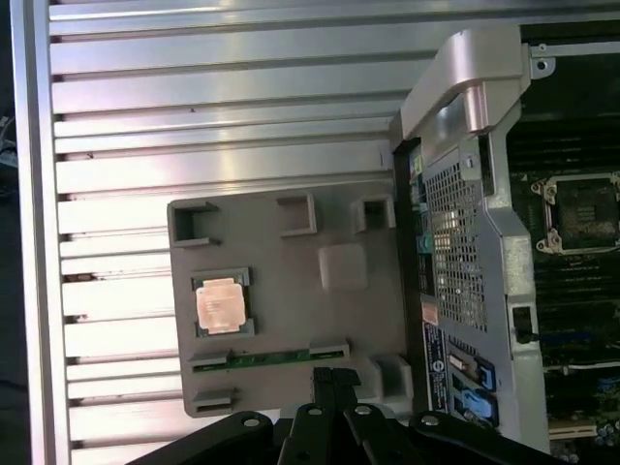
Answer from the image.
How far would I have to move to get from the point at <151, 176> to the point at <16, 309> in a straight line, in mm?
Roughly 1091 mm
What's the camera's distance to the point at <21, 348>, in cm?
Roughly 113.9 cm
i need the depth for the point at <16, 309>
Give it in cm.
Roughly 114.2 cm
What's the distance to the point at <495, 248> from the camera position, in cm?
Roughly 21.5 cm
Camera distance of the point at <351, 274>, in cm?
Roughly 36.6 cm
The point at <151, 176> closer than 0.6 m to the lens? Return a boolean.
True
